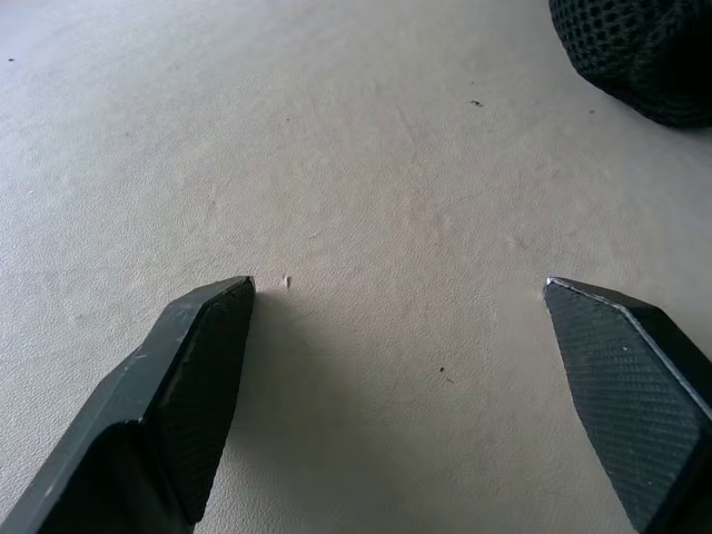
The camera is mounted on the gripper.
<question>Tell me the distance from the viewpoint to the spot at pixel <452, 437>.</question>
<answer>About 89 millimetres.</answer>
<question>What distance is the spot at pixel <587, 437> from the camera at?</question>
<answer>The spot at pixel <587, 437> sits about 89 millimetres away.</answer>
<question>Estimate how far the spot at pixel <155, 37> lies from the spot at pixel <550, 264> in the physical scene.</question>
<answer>About 150 millimetres, straight-line.</answer>
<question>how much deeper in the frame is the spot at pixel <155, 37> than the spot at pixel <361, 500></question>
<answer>About 70 millimetres.</answer>
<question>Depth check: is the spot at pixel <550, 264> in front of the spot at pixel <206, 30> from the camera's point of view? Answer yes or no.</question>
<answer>yes</answer>
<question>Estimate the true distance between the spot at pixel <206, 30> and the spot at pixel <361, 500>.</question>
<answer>Roughly 157 millimetres in a straight line.</answer>
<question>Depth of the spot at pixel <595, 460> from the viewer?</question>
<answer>That's 87 millimetres.</answer>
